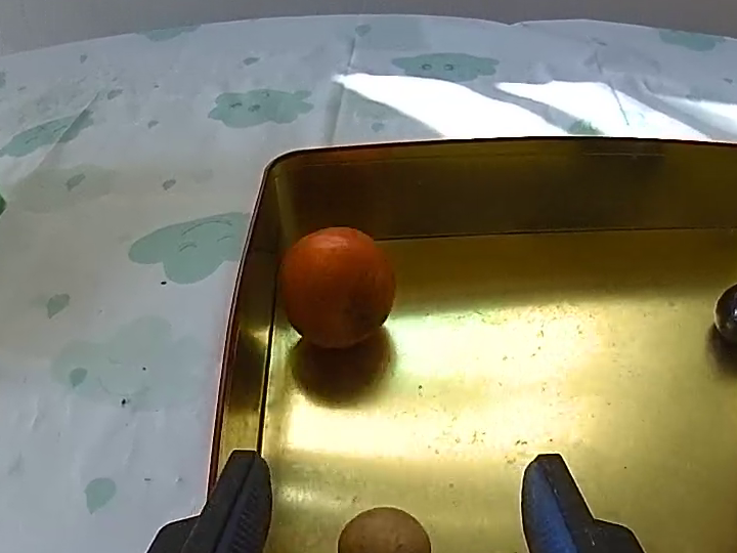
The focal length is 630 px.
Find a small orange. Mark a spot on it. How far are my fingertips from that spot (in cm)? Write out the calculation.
Where the fingertips would meet: pixel (393, 466), depth ~ 13.1 cm
Small orange: pixel (336, 271), depth ~ 21.9 cm
Ahead = object depth - fingertip depth = 21.9 - 13.1 = 8.8 cm
Right of the fingertips ~ -2.0 cm
Down from the fingertips ~ -4.5 cm
Total distance = sqrt(ahead**2 + right**2 + down**2) = sqrt(8.8**2 + (-2.0)**2 + (-4.5)**2) = 10.1 cm
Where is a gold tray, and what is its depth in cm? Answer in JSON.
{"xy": [563, 271], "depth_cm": 25.7}
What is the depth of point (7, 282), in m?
0.265
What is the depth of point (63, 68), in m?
0.437
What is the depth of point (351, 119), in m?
0.349
